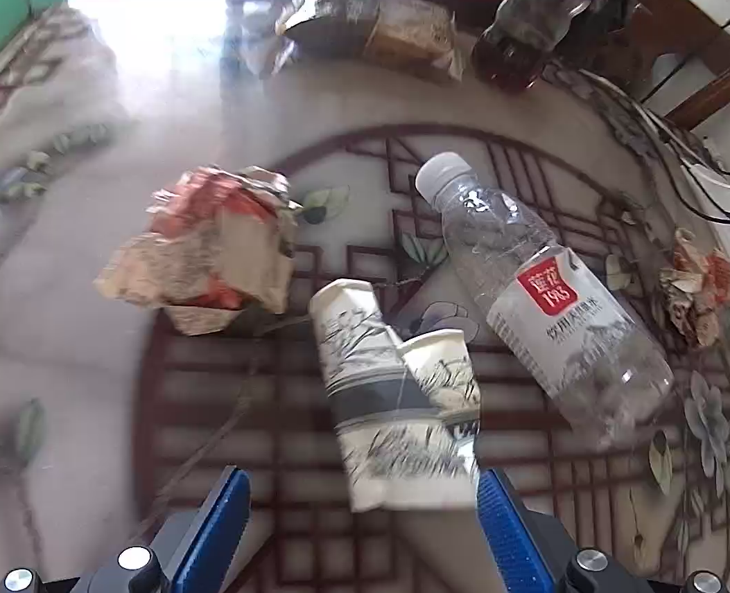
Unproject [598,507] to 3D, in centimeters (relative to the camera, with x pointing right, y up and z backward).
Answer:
(12.9, -11.0, -18.6)

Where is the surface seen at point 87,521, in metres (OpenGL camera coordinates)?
(-0.116, -0.087, -0.130)

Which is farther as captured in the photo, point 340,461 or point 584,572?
point 340,461

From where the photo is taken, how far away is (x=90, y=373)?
0.16 m

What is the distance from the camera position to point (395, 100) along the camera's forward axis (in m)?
0.29

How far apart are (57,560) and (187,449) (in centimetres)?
8.1

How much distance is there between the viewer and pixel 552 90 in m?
0.38

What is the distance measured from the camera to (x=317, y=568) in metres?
0.15

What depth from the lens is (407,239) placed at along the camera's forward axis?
0.761 feet

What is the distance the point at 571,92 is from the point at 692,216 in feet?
0.61

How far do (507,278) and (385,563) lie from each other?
135 millimetres

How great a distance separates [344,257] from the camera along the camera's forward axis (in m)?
0.22

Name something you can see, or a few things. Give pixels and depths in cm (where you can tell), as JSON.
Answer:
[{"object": "crumpled red-and-tan carton", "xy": [211, 249], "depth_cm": 13.7}, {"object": "small crumpled paper", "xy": [697, 290], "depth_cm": 24.3}, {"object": "clear plastic bottle", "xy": [544, 297]}, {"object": "food package", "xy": [378, 27], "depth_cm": 28.5}]

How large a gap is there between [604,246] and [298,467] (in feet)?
0.85

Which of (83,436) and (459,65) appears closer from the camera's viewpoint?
(83,436)

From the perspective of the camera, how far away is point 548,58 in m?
0.31

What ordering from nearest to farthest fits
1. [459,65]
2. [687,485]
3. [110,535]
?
[110,535] < [687,485] < [459,65]

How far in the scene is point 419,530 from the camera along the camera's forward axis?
162mm
